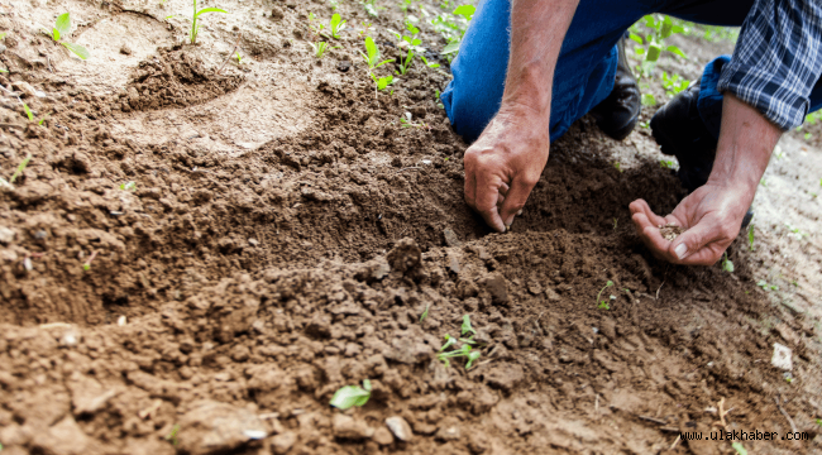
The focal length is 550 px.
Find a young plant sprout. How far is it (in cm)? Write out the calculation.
Pixel: (376, 65)
Edge pixels: (366, 37), (383, 89)
Size in pixels = sqrt((383 - 366)**2 + (89 - 37)**2) = 55 px
Physical size ~ 7.5 cm
Depth = focal length * physical size / size in pixels = 550 * 7.5 / 55 = 75.0 cm
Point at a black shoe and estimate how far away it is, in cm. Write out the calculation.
Pixel: (688, 140)
Edge pixels: (669, 101), (742, 228)
Size in pixels = sqrt((742 - 669)**2 + (228 - 101)**2) = 146 px
Physical size ~ 21.9 cm
Depth = focal length * physical size / size in pixels = 550 * 21.9 / 146 = 82.5 cm
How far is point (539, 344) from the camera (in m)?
0.510
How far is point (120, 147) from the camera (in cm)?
53.5
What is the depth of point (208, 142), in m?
0.583
